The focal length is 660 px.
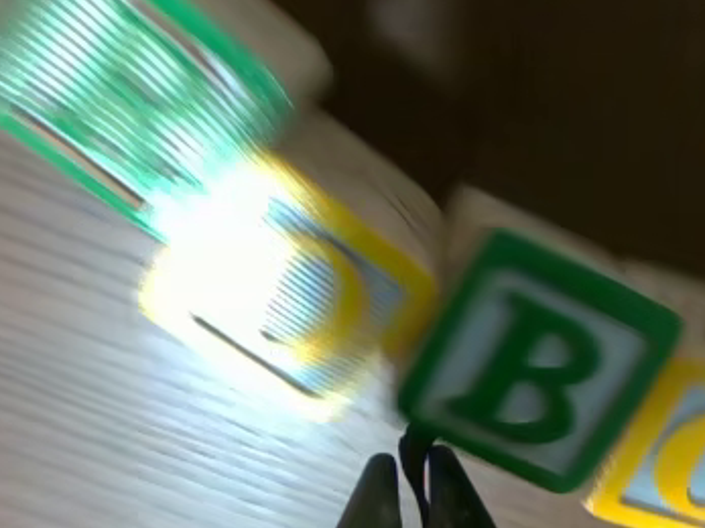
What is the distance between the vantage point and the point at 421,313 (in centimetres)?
8.6

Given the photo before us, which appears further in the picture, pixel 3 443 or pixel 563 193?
pixel 3 443

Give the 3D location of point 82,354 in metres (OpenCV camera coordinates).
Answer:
(-0.052, 0.018, 0.132)

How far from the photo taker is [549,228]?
10.9 centimetres

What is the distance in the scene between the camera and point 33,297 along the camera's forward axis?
0.420 feet

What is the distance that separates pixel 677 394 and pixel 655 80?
0.156 ft

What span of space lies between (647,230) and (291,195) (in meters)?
0.06

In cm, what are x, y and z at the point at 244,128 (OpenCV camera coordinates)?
(-1.3, -1.6, 7.9)

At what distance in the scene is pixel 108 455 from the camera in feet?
0.46

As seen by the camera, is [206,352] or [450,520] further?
[206,352]

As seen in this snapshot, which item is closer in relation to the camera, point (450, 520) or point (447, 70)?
point (450, 520)

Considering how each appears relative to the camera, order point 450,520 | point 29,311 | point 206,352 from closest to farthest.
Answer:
point 450,520 < point 206,352 < point 29,311

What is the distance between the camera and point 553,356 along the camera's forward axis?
3.38 inches

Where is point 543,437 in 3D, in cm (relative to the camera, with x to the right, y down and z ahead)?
(2.6, 2.4, 8.9)

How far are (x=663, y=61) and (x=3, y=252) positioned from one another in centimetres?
11.9

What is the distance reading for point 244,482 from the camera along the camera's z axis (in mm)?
140

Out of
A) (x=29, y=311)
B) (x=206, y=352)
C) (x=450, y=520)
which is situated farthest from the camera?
(x=29, y=311)

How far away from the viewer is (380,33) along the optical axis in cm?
10.1

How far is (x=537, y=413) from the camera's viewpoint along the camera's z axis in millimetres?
88

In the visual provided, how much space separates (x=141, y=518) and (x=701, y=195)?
131 millimetres

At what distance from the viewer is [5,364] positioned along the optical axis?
135 mm

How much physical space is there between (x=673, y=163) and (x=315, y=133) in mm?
57

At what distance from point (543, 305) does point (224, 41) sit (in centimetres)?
5.0
